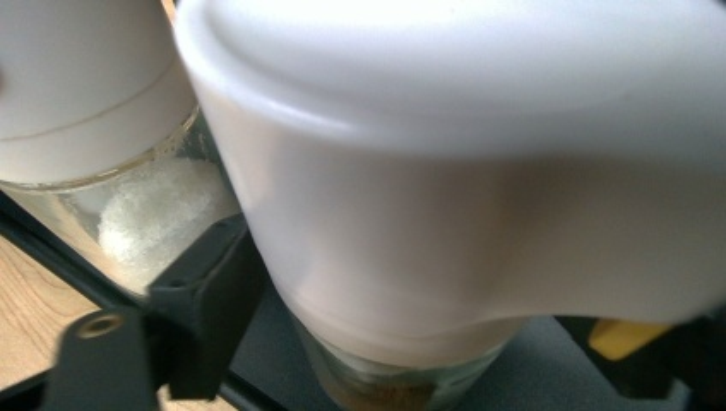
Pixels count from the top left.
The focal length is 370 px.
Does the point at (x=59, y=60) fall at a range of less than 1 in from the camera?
No
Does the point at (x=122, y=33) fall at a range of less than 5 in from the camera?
Yes
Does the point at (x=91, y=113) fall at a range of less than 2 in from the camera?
No
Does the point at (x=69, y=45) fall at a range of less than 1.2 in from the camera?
No
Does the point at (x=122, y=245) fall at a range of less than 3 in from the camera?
No
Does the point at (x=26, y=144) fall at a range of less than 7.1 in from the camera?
Yes
